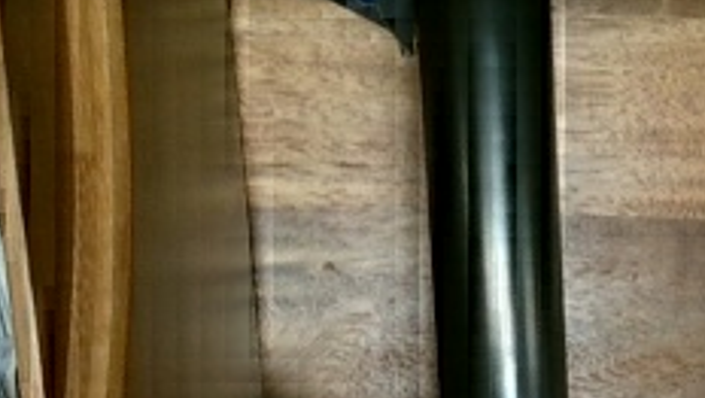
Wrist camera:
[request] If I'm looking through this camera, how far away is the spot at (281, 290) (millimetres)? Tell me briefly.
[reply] Close to 218mm.
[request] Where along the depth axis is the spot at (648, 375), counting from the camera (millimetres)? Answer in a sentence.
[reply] Its depth is about 215mm.
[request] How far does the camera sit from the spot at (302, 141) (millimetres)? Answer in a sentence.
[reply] It's about 215mm away.
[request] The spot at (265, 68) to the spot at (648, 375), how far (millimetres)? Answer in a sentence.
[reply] That's roughly 114mm.
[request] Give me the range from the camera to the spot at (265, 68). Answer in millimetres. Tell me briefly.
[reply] Depth: 215mm.
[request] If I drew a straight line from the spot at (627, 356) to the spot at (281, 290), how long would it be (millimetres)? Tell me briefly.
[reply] Close to 83mm.
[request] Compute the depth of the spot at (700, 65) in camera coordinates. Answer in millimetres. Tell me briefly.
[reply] 210mm from the camera.
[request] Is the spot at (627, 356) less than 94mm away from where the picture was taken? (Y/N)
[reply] N
